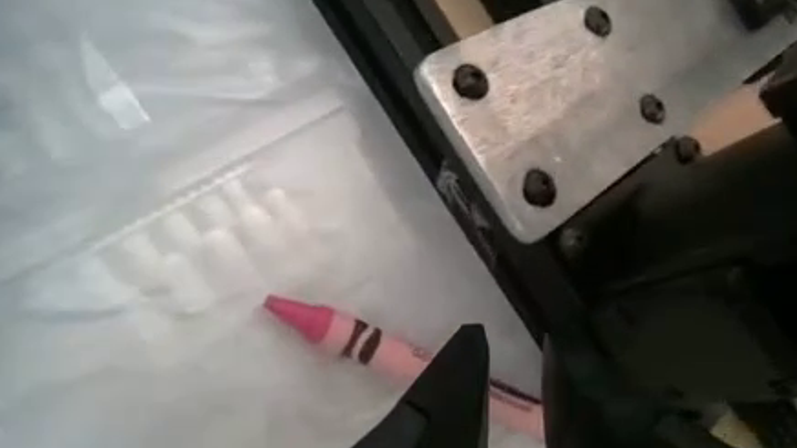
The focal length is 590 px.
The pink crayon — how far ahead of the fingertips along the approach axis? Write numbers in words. two centimetres
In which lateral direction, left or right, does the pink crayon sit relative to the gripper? left
